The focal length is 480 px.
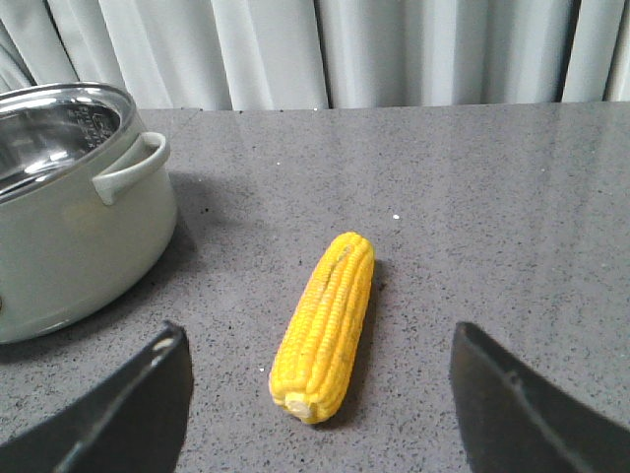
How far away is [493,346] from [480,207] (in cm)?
38.7

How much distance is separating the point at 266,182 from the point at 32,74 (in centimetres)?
51.8

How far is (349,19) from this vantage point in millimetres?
620

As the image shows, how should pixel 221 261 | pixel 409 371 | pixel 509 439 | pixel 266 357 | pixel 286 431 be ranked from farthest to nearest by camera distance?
pixel 221 261, pixel 266 357, pixel 409 371, pixel 286 431, pixel 509 439

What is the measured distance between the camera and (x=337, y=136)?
62.2 centimetres

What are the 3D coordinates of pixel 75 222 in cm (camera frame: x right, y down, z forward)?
(-17.8, -0.3, 35.4)

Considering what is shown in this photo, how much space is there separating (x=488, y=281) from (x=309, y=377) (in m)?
0.182

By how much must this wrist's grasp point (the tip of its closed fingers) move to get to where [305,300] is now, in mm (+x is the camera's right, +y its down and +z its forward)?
(-10, 19, 218)

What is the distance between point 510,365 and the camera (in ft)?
0.301

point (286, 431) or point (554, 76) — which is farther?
point (554, 76)

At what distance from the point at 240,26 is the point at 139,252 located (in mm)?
386

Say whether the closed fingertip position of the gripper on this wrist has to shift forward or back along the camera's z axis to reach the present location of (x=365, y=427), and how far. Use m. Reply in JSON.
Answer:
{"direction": "forward", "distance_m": 0.188}

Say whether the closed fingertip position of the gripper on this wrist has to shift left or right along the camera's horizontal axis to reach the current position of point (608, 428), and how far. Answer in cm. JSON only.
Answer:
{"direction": "right", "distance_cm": 4.2}

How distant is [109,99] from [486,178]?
0.377 meters

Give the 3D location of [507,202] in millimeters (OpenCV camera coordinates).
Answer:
(182, -23, 467)

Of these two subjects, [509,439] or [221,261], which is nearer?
[509,439]

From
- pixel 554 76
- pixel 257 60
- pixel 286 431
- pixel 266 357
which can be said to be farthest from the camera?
pixel 257 60

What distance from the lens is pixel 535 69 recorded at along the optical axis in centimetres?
61.7

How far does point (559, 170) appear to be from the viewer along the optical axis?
49.4 centimetres

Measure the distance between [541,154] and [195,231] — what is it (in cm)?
37.8

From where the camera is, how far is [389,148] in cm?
58.1

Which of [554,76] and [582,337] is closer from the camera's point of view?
[582,337]

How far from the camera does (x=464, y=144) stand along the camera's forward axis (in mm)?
563

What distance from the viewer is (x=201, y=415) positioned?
328mm

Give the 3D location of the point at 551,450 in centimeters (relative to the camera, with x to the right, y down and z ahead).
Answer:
(3.3, 3.2, 6.9)

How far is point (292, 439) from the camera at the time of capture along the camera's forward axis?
12.01 inches

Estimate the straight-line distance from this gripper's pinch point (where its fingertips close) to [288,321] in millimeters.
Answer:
271
